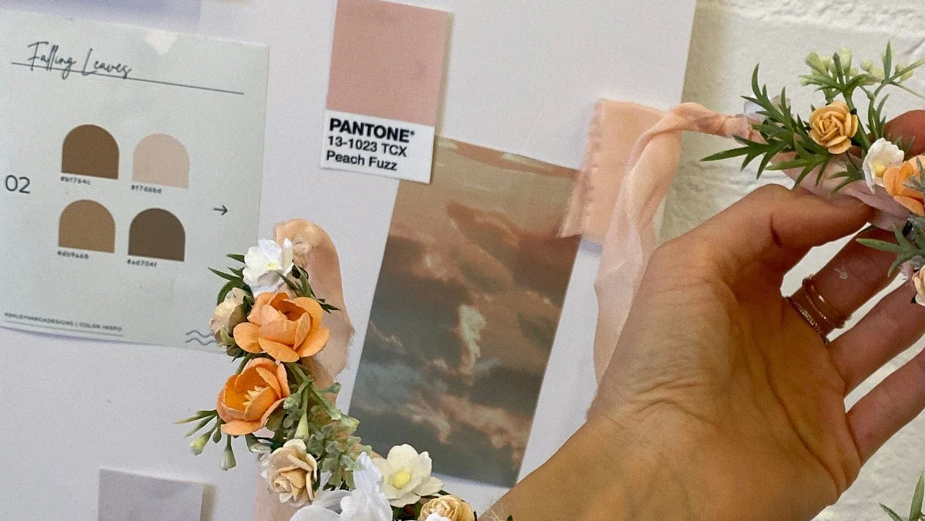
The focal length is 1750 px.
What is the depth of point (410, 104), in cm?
60.3
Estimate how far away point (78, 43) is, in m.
0.60
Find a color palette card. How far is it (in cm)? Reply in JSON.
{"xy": [116, 174], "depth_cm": 61.2}
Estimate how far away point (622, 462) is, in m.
0.56
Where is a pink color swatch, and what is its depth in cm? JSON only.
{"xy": [388, 59], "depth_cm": 59.8}
